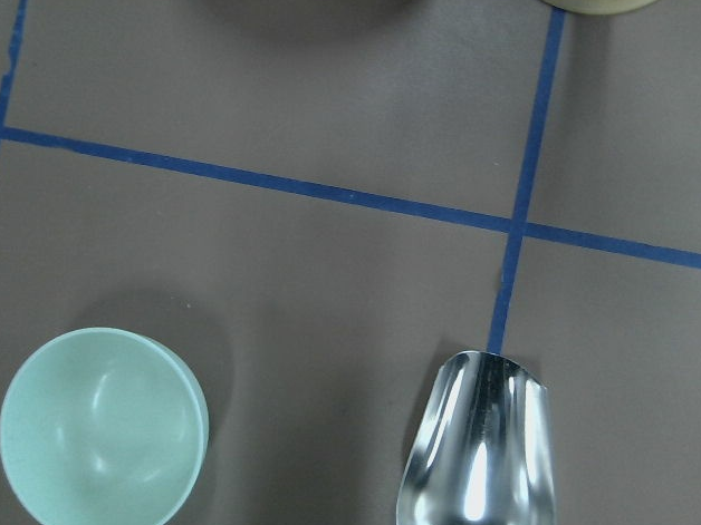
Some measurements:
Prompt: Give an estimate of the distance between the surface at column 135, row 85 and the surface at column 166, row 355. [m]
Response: A string stretched from the surface at column 135, row 85 to the surface at column 166, row 355 would measure 0.207 m.

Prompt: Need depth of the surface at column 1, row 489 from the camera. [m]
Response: The range from the camera to the surface at column 1, row 489 is 0.386 m.

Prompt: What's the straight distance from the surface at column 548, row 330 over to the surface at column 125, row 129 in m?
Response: Measured point to point, the surface at column 548, row 330 and the surface at column 125, row 129 are 0.340 m apart.

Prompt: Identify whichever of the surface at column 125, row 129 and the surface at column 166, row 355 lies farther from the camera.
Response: Comparing the surface at column 166, row 355 and the surface at column 125, row 129, the more distant object is the surface at column 125, row 129.

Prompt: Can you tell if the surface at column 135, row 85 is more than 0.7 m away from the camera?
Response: no

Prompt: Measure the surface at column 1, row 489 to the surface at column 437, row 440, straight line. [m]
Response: The actual distance between the surface at column 1, row 489 and the surface at column 437, row 440 is close to 0.328 m.

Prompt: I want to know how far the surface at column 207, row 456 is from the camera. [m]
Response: Relative to the camera, the surface at column 207, row 456 sits at a depth of 0.374 m.

